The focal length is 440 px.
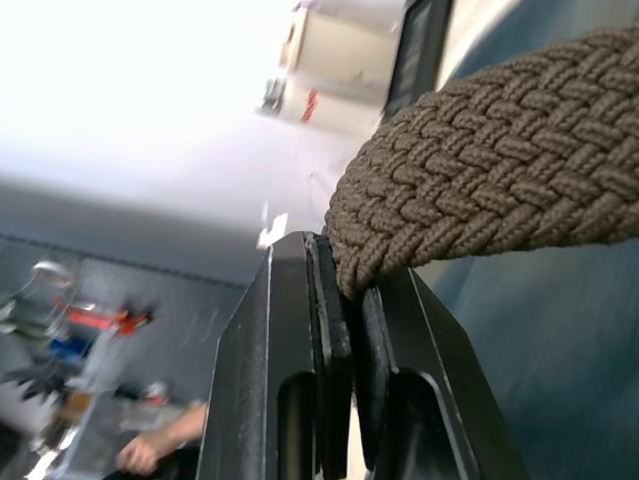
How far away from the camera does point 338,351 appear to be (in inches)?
2.36

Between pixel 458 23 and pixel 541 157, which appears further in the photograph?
pixel 458 23

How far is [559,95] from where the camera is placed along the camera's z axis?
0.063 meters

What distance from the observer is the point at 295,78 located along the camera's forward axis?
646mm

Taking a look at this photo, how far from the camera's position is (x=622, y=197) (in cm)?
5.9

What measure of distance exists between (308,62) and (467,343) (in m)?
0.623

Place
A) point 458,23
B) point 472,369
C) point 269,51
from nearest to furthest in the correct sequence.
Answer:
point 472,369, point 458,23, point 269,51

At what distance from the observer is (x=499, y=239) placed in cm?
6.2

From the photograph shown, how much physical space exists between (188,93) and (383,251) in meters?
0.821

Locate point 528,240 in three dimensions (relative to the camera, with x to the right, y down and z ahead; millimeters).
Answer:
(29, 0, 61)

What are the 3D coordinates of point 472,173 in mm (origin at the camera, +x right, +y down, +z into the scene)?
(23, -10, 64)

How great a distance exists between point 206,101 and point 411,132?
80.5 cm

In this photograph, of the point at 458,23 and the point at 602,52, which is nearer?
the point at 602,52

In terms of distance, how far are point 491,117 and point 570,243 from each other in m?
0.022

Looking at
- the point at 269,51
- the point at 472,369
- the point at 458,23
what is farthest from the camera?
the point at 269,51

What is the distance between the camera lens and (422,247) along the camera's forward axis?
0.212 feet

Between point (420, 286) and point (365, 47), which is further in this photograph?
point (365, 47)

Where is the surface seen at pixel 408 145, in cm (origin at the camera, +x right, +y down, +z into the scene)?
(1.4, -1.5, 6.9)

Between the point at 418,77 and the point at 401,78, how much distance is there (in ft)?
0.197

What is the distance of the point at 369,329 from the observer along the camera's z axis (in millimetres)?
64

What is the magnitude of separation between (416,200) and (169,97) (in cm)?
84.3

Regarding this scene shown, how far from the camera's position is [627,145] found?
0.060 m

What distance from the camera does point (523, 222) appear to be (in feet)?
0.202
